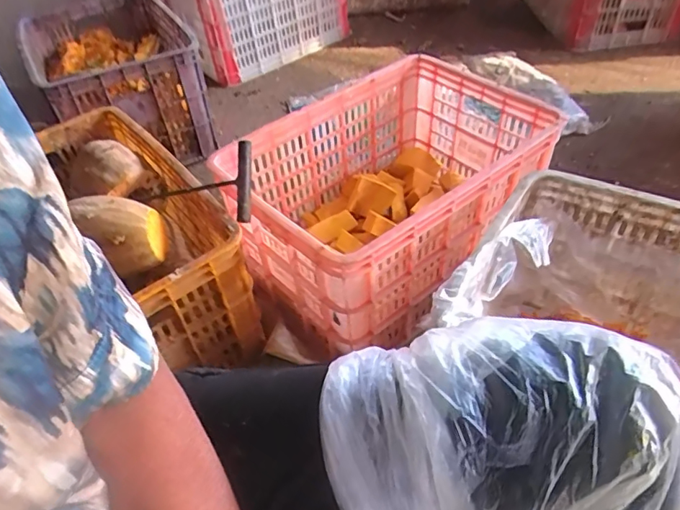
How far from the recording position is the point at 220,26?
1.454 meters

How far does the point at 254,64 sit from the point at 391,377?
1.438 m

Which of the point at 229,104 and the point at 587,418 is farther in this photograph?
the point at 229,104

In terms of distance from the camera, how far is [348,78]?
4.981ft

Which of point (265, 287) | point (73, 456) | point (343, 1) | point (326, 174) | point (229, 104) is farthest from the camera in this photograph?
point (343, 1)

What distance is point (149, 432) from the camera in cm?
29.7

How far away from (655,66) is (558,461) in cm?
187.7

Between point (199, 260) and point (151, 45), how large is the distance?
1034 mm

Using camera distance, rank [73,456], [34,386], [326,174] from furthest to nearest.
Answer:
[326,174]
[73,456]
[34,386]

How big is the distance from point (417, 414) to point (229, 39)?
142.4 centimetres

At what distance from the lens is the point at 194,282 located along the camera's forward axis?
0.702 meters

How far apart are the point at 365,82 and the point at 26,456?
866 millimetres

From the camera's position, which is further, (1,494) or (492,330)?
(492,330)

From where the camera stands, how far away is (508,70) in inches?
58.77

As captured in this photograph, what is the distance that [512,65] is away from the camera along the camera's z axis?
4.830 ft

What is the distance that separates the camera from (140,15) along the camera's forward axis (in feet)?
4.788

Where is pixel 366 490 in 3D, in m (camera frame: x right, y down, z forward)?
(0.015, 0.132, 0.291)

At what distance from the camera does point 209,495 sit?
29.8 centimetres

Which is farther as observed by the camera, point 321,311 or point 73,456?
point 321,311

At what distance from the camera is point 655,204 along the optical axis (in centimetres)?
73.0

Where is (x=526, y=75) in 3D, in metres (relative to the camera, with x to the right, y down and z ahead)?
(0.526, -0.505, 1.467)

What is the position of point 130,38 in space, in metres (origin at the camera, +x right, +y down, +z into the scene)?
(-0.590, -0.608, 1.459)

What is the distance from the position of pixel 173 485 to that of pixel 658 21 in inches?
81.08
